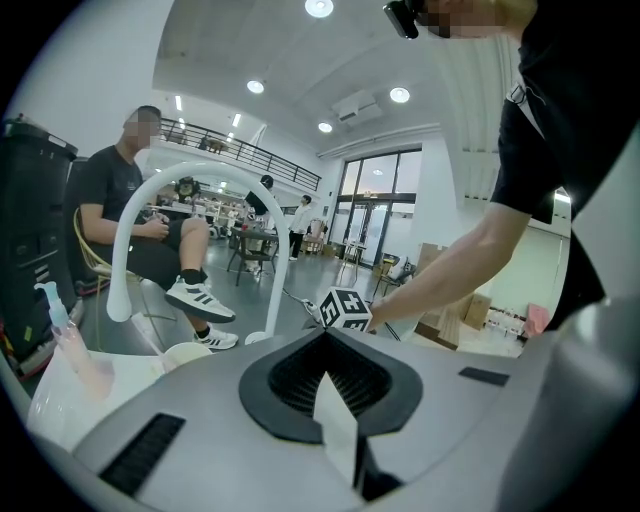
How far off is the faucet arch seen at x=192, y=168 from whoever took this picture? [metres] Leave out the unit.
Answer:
0.11
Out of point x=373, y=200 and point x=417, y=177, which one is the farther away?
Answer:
point x=373, y=200
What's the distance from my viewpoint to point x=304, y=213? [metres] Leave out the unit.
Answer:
3.70
